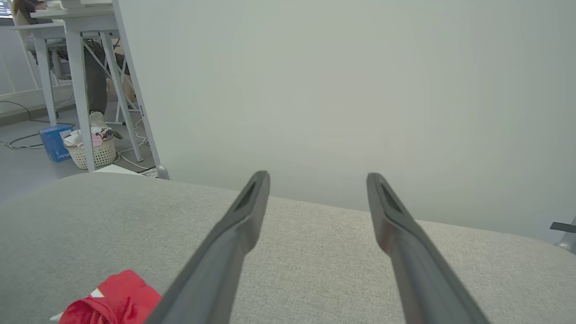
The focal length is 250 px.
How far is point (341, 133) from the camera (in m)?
0.599
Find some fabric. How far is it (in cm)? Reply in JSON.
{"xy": [317, 290], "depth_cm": 29.0}
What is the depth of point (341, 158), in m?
0.625
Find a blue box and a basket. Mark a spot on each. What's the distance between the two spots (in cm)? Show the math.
Blue box: pixel (53, 134), depth ≈ 146.4 cm
Basket: pixel (104, 150), depth ≈ 139.1 cm
Offset across the image ≈ 41.8 cm
Depth offset = 146.4 − 139.1 = 7.3 cm
Straight-line distance = √(offset across the image² + depth offset²) = √(41.8² + 7.3²) = 42.4 cm
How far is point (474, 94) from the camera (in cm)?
47.8
